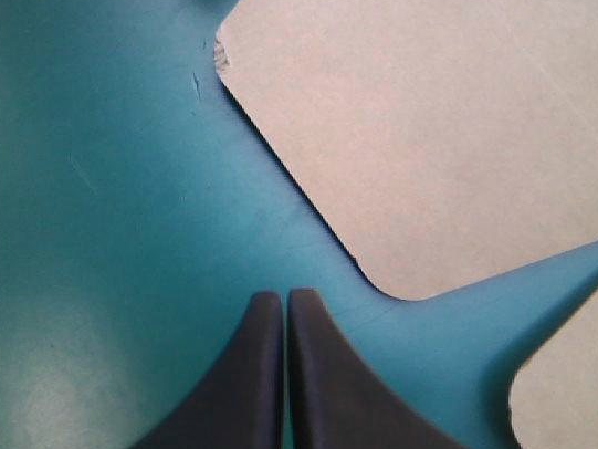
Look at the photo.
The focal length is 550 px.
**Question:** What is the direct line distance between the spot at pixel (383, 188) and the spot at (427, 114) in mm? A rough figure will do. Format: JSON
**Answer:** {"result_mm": 34}

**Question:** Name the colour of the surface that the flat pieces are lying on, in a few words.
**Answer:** Teal, or blue-green.

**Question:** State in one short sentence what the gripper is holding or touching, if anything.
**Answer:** The gripper doesn't appear to be holding anything.

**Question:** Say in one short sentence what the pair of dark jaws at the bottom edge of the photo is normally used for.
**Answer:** They are normally used for gripping and picking up objects.

